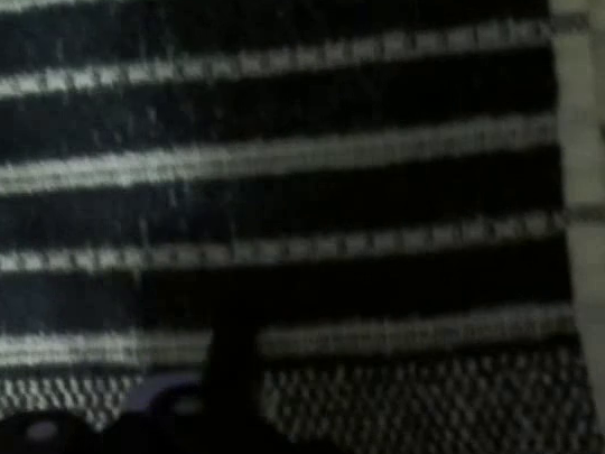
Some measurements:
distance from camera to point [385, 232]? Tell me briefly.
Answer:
Somewhere near 0.156 m.
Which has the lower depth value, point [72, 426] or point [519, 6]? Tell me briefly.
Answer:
Pretty sure it's point [72, 426].
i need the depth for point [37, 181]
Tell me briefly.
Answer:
I'd say 0.168 m.
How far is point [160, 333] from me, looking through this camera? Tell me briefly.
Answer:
Somewhere near 0.164 m.
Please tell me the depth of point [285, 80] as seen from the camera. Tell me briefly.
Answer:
Estimated at 0.159 m.
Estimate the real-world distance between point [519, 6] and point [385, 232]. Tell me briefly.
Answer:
roughly 0.049 m
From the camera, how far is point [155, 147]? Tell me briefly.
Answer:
Its depth is about 0.163 m.
